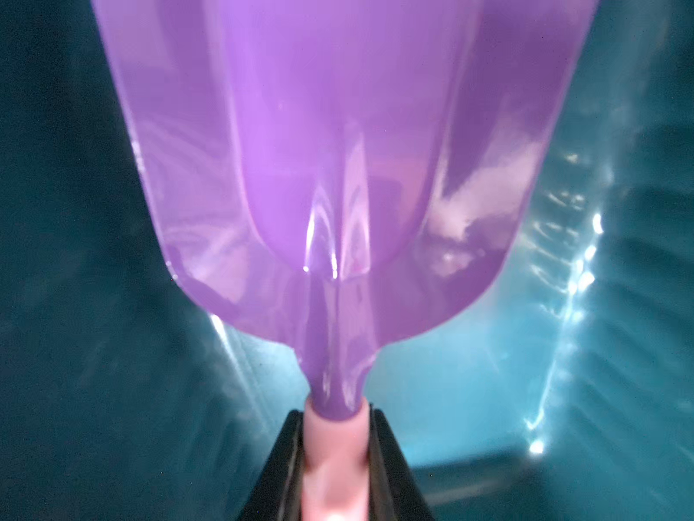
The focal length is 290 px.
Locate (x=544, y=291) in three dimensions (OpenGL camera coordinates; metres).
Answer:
(0.073, -0.011, -0.113)

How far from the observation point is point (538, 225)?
0.099 metres

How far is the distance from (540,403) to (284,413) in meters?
0.119

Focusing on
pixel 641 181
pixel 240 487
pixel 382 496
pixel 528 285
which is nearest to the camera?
pixel 382 496

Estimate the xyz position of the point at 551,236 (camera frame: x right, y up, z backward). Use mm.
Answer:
(69, 8, -102)

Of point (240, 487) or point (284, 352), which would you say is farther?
point (240, 487)

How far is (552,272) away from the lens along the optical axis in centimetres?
10.9

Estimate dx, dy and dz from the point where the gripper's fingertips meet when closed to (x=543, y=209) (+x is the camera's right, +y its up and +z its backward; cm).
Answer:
(6.7, 6.5, -0.1)

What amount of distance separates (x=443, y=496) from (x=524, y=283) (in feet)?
0.409

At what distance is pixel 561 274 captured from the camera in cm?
11.1

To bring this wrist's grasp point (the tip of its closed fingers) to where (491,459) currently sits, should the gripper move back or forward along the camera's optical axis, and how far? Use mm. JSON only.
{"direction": "forward", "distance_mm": 64}

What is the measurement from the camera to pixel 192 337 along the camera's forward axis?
0.105 metres

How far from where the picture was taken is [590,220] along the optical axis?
10.1 cm

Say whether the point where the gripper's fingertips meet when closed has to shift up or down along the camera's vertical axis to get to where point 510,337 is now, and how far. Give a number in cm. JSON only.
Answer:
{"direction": "up", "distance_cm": 2.1}

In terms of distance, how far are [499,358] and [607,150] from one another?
0.079m

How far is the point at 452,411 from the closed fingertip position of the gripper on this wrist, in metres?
0.070

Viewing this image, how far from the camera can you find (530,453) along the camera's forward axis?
15.9 centimetres

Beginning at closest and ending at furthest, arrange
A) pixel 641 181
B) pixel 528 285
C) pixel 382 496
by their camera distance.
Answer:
pixel 382 496 < pixel 641 181 < pixel 528 285

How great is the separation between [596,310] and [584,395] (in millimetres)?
40

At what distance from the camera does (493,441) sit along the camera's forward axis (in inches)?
6.02

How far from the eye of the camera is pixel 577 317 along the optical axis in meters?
0.121

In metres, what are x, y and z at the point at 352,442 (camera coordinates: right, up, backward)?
(0.001, -0.041, -0.072)

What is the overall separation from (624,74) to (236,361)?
14.5 centimetres

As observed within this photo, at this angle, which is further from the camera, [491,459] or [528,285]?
[491,459]

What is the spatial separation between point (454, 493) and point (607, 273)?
131 millimetres

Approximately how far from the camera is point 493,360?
0.417 feet

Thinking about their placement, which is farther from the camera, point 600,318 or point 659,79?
point 600,318
